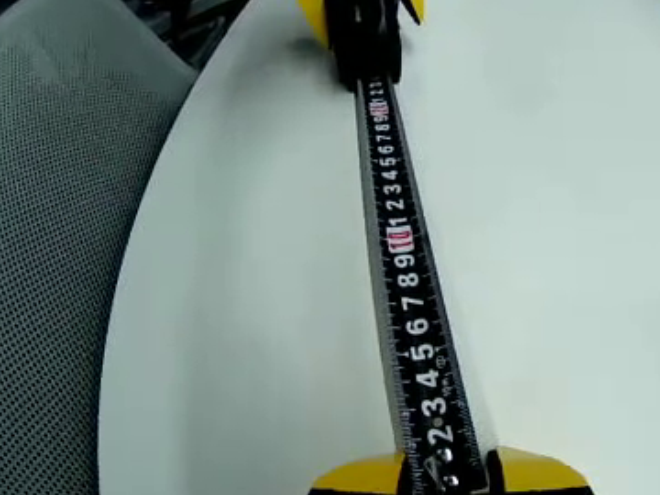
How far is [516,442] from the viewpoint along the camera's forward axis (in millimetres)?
112

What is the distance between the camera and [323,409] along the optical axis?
5.58 inches

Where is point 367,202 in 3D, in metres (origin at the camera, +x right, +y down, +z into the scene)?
(0.018, -0.022, 0.187)

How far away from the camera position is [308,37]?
0.34m

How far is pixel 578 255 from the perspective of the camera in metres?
0.14

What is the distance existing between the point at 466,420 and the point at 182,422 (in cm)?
12.4

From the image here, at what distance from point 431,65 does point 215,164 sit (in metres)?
0.17

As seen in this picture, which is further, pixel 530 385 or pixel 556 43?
pixel 556 43

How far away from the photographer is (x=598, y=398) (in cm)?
10.9

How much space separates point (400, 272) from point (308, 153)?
10.8 centimetres

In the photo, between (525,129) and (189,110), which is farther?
(189,110)

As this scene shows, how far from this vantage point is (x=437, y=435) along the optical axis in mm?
114

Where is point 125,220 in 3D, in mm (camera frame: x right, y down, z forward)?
(-167, -23, 283)

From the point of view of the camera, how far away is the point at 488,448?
0.11 m

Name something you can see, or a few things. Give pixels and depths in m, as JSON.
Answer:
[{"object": "blade", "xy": [406, 296], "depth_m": 0.147}]

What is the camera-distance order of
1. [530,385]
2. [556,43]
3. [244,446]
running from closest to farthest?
[530,385], [244,446], [556,43]

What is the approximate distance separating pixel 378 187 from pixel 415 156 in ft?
0.12

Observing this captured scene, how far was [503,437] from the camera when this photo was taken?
0.377 ft
